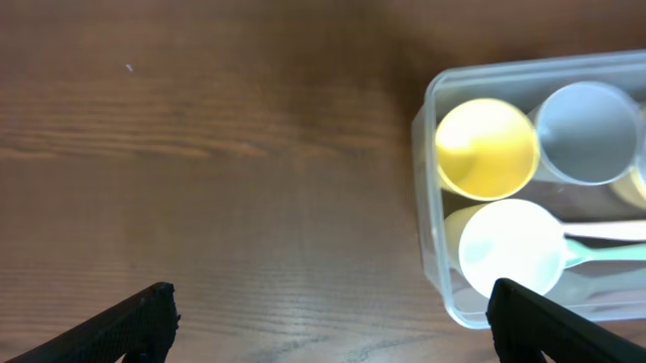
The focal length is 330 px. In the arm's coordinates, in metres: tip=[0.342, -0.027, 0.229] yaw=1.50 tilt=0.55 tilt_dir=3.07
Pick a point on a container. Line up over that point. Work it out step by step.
Container: at (600, 288)
Spot straight below the gripper: (324, 241)
Gap right in the picture ≈ 0.280 m
Gap up in the picture ≈ -0.046 m
Picture right, in the arm's axes = (cos(yaw), sin(yaw)) = (cos(1.50), sin(1.50)) = (0.071, 0.997)
Picture up, in the arm's axes = (-sin(yaw), cos(yaw)) = (-0.997, 0.071)
Move = gap right × picture right + gap up × picture up = 0.280 × (0.071, 0.997) + (-0.046) × (-0.997, 0.071) = (0.066, 0.276) m
Target = tip + move = (0.342, -0.027) + (0.066, 0.276) = (0.408, 0.249) m
Length of the move = √(0.066² + 0.276²) = 0.284 m
Already lined up (within 0.02 m)? 0.284 ≥ 0.02, so no
